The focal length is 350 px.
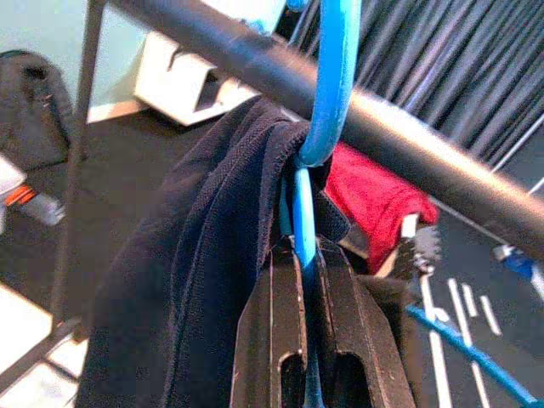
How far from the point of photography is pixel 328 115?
0.08m

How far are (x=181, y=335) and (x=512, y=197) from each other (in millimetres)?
137

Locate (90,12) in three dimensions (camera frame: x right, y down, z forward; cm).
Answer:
(-27.2, -28.2, 51.8)

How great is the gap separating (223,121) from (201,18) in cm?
4.7

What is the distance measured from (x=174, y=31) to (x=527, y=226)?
0.566 ft

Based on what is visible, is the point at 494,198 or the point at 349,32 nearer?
the point at 349,32

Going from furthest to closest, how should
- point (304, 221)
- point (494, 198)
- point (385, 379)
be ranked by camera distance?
point (494, 198)
point (304, 221)
point (385, 379)

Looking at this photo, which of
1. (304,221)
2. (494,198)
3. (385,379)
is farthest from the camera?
(494,198)

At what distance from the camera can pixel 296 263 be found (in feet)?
0.28

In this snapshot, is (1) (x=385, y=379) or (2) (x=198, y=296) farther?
(2) (x=198, y=296)

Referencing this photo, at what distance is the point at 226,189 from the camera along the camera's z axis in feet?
0.38

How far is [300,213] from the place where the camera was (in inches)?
3.71

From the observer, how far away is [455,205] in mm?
146

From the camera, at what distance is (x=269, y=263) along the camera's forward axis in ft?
0.28

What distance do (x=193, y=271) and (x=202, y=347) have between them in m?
0.02

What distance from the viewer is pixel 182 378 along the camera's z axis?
10.8cm

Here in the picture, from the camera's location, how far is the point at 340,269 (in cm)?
8.3

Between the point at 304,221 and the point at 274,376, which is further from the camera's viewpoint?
the point at 304,221

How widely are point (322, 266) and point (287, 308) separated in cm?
1.6

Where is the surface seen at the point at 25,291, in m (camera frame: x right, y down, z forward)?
(-0.664, 0.249, 0.928)

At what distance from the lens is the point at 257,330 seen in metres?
0.07

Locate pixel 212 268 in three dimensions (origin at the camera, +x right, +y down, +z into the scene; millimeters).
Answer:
(-19, 22, 111)

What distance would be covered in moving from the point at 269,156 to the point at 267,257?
3.1 centimetres
